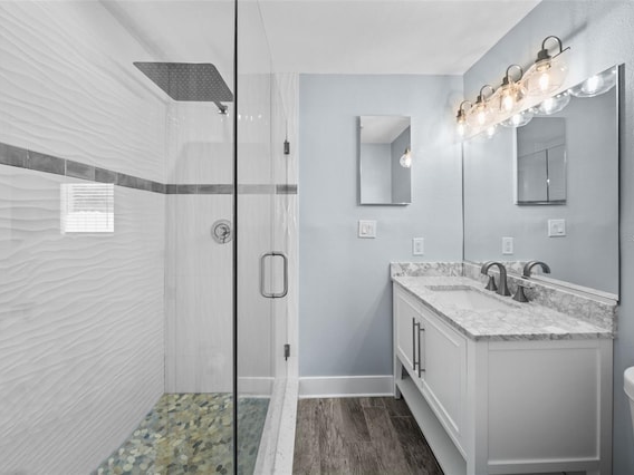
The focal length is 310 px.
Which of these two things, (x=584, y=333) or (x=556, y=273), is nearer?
(x=584, y=333)

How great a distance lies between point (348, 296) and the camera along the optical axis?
7.77ft

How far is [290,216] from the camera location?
7.60 feet

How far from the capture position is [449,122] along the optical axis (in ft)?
7.88

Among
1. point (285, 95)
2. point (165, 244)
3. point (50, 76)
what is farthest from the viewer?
point (285, 95)

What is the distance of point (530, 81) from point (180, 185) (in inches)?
73.6

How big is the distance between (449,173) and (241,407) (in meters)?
2.14

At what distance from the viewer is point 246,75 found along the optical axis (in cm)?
106

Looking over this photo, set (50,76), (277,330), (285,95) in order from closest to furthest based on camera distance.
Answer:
1. (50,76)
2. (277,330)
3. (285,95)

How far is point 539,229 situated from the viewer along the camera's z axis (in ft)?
5.40

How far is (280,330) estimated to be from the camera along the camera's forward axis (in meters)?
2.01

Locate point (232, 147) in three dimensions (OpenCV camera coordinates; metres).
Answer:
(-0.24, -0.25, 0.87)

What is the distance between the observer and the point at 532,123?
5.60ft

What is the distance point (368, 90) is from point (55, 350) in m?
2.44

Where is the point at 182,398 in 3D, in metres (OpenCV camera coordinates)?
(-0.27, 0.32, 0.61)

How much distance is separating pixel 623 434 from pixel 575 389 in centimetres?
22

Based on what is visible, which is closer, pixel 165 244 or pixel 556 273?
pixel 165 244

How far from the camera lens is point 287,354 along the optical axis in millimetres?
2275

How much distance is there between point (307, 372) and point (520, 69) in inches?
93.3

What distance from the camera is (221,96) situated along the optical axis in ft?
2.54

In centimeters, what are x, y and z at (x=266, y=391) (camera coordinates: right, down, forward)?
(-24, 73, 149)

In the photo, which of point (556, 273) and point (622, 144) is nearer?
point (622, 144)

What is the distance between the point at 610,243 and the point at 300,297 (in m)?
1.74
